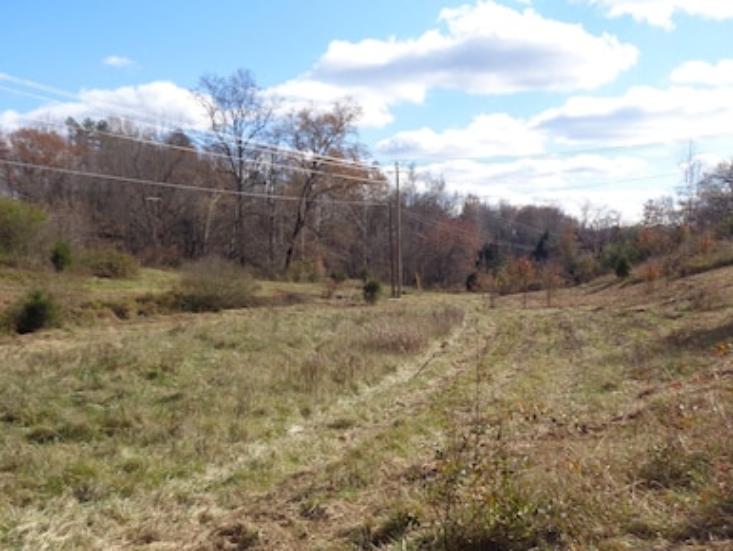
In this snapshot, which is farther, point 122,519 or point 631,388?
point 631,388

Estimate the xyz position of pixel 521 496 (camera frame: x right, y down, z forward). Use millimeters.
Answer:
(1229, 1757, 4958)

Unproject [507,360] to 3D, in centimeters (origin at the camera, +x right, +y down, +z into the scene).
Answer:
(371, 222, 1666)

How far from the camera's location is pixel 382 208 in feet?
220

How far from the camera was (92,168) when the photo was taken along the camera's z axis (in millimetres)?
60995

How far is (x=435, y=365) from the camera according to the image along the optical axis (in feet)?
52.2

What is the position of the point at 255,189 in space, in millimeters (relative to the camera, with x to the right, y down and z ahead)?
(-9942, -7676, 61533)

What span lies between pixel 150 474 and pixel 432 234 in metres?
62.8

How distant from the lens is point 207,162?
60974mm

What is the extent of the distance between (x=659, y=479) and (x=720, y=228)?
4772 cm

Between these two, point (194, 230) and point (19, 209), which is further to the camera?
point (194, 230)

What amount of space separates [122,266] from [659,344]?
29.3 m

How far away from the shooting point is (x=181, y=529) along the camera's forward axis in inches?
248

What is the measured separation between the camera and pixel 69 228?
4368 centimetres

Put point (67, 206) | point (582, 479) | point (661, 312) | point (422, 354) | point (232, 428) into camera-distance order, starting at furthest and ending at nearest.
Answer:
point (67, 206)
point (661, 312)
point (422, 354)
point (232, 428)
point (582, 479)

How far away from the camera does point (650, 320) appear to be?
2195 cm

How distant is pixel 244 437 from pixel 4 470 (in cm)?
291

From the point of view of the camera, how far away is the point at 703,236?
4159 cm

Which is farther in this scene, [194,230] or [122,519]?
[194,230]

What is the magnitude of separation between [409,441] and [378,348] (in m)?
8.22

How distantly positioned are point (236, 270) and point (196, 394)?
2197 cm

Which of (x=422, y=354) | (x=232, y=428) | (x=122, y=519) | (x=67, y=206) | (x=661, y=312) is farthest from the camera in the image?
(x=67, y=206)

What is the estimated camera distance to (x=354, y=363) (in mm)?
14333
